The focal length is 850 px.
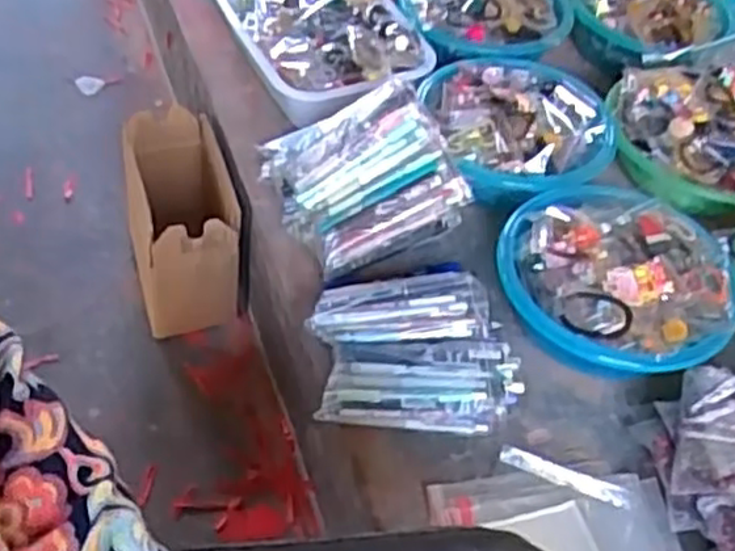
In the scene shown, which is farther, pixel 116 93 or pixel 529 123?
pixel 116 93

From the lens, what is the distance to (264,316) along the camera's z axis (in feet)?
3.11

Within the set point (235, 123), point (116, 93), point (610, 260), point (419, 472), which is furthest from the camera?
point (116, 93)

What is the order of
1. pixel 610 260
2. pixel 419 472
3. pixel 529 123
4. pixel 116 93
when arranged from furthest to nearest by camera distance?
1. pixel 116 93
2. pixel 529 123
3. pixel 610 260
4. pixel 419 472

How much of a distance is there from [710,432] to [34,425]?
0.59 metres

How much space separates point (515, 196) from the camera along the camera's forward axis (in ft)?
3.04

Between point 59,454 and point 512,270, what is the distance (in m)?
0.59

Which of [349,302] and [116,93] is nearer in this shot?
[349,302]

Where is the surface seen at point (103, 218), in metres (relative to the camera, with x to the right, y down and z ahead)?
(-0.365, -0.078, 1.153)

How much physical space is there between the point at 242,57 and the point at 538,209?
0.45 meters

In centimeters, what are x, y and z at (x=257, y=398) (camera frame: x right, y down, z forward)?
(-13.7, 15.2, 105.1)

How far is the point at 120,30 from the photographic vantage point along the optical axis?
149.5 cm

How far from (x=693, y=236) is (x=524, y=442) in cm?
27.3

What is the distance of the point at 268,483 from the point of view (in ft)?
3.06

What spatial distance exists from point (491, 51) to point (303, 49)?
232 millimetres

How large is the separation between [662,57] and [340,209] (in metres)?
0.47

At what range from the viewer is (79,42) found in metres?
1.46

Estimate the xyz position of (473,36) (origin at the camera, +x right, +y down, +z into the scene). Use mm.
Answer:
(130, -298, 1073)

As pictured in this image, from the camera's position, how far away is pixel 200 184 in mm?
1051

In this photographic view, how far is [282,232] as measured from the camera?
3.048 ft

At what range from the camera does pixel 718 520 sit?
0.72m

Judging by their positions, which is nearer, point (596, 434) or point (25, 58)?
point (596, 434)

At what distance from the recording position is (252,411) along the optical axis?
1042 millimetres
